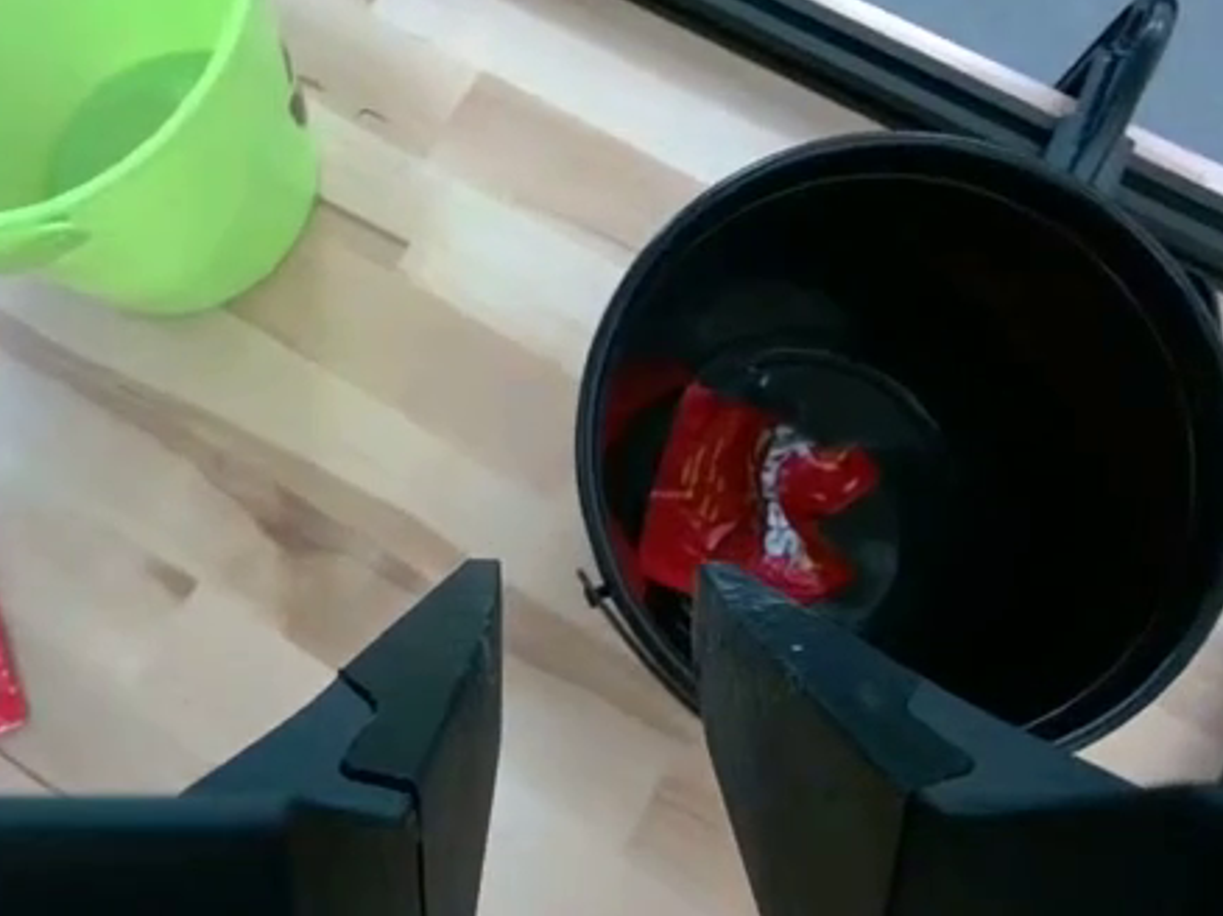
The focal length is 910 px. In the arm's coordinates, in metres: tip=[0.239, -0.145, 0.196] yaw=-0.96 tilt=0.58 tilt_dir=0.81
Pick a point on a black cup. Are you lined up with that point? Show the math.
Black cup: at (917, 423)
Going straight down, the gripper lands at: (634, 628)
Offset right in the image ≈ 0.095 m
Offset up in the image ≈ 0.071 m
Image right, in the arm's axes = (cos(yaw), sin(yaw)) = (cos(-0.96), sin(-0.96)) = (0.574, -0.819)
Image up, in the arm's axes = (-sin(yaw), cos(yaw)) = (0.819, 0.574)
Move = offset right · image right + offset up · image up = 0.095 · (0.574, -0.819) + 0.071 · (0.819, 0.574) = (0.113, -0.037) m
Goal = tip + move = (0.239, -0.145) + (0.113, -0.037) = (0.352, -0.182) m
Distance to move = √(0.113² + (-0.037)²) = 0.119 m
Lined up (within 0.02 m)? 0.119 ≥ 0.02, so no
